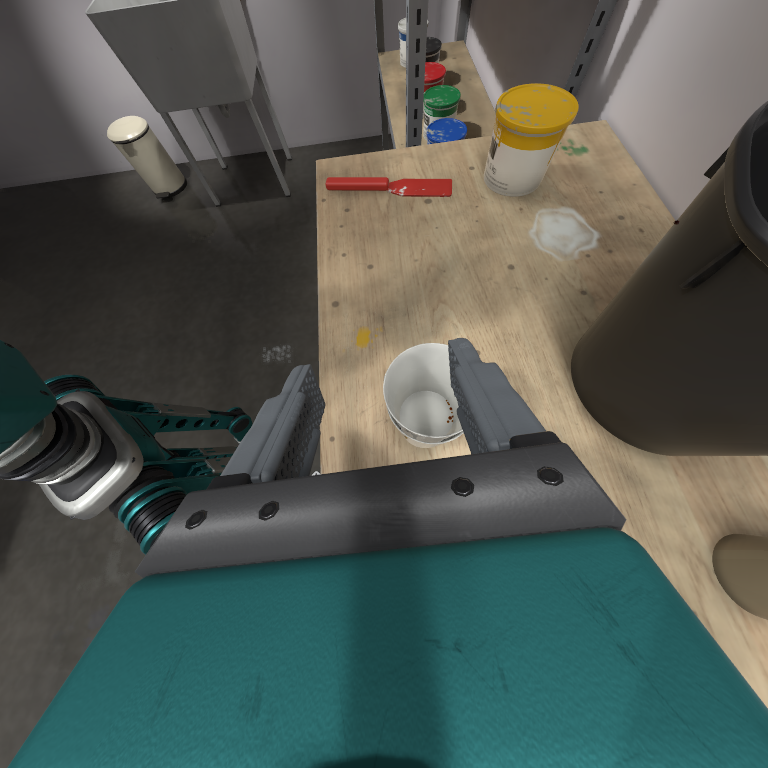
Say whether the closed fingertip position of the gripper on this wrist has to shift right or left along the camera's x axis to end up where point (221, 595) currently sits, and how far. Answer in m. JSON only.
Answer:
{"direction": "left", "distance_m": 0.028}

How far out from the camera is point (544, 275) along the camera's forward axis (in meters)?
0.472

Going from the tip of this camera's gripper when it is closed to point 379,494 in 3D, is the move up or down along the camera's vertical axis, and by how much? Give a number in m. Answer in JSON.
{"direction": "down", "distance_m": 0.029}

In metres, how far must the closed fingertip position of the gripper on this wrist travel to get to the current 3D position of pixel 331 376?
0.287

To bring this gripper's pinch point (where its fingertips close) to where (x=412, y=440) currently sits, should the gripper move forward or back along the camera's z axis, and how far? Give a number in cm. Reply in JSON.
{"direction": "forward", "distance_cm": 14.3}

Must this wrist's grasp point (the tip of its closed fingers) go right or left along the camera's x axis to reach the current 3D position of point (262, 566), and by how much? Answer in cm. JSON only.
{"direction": "left", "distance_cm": 2.2}

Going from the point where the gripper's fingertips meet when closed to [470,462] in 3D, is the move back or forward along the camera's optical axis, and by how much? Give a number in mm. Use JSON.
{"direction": "back", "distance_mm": 90}

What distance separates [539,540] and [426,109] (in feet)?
4.470

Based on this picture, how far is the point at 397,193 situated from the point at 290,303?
119.2cm

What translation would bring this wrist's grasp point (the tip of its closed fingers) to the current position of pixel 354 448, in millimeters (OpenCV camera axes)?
(-40, 95, 233)

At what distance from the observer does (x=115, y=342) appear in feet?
5.222

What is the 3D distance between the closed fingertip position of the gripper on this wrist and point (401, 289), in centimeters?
36.5

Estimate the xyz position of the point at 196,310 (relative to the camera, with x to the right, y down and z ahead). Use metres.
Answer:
(-1.101, -0.432, 1.638)

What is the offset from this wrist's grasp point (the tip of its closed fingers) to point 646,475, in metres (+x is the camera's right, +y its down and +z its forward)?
(0.330, 0.120, 0.197)

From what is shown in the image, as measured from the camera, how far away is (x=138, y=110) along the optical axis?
1.882 metres

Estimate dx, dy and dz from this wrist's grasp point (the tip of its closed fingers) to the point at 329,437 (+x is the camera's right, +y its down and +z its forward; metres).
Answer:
(-0.076, 0.081, 0.241)

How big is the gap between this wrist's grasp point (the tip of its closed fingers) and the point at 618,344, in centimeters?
29.0

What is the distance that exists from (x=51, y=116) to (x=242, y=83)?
5.274 ft

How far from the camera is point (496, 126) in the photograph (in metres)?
0.480

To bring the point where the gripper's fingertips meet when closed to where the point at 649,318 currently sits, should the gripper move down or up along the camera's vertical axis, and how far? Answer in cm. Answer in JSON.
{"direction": "up", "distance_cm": 5.4}
